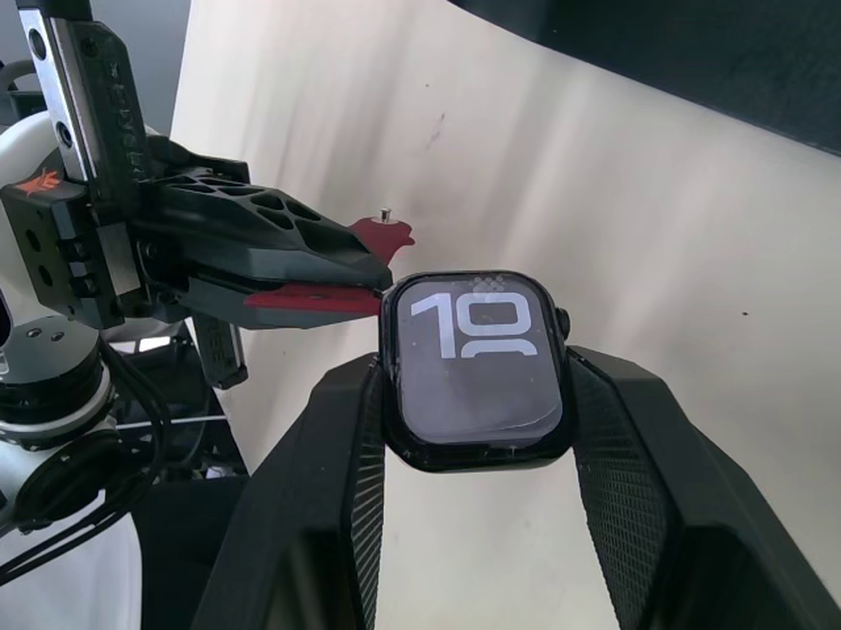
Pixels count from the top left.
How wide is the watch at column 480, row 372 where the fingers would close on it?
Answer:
approximately 0.033 meters
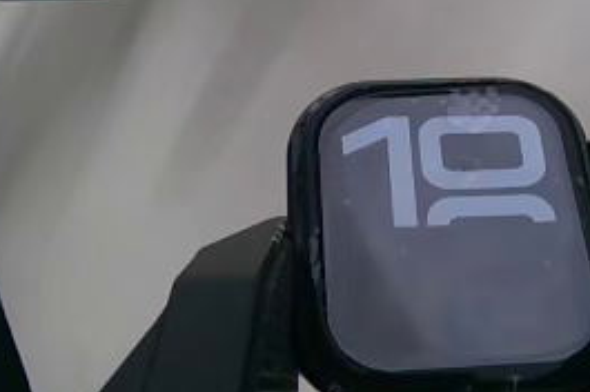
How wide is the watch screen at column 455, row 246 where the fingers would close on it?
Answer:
approximately 0.028 meters
